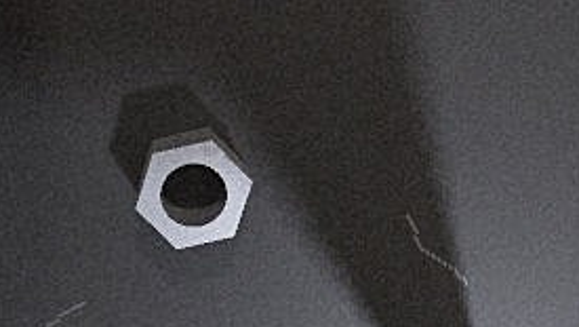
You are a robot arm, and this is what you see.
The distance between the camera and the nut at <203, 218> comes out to 12.7 centimetres.
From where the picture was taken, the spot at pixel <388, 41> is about 12.8 centimetres away.
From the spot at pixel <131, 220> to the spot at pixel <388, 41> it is 4.0 centimetres.
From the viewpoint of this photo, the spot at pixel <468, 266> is 13.8 centimetres away.
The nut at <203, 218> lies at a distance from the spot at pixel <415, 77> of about 3.2 centimetres.
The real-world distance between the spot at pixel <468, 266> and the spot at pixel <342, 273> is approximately 1.7 centimetres.
